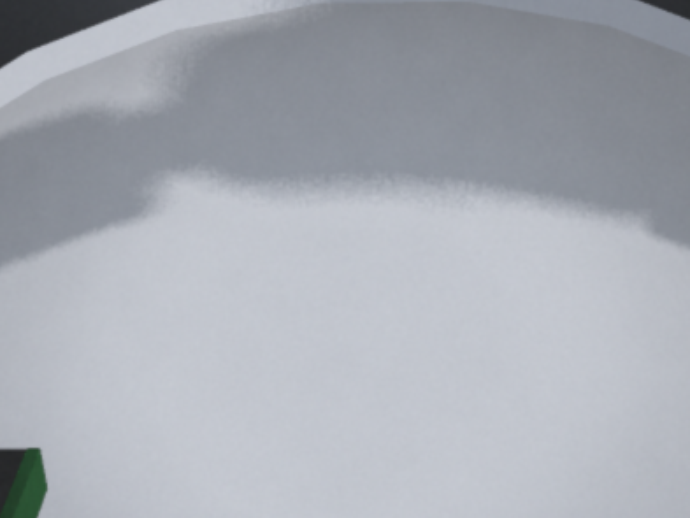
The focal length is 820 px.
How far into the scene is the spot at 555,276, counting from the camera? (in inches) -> That's 5.4 inches.
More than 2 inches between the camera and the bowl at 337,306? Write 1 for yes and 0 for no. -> 1
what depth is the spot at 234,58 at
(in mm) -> About 91 millimetres.
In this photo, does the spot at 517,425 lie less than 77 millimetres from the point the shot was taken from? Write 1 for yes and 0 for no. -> 0
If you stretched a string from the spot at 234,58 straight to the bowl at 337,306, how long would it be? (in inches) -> That's roughly 2.3 inches.
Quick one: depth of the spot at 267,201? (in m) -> Close to 0.127 metres.
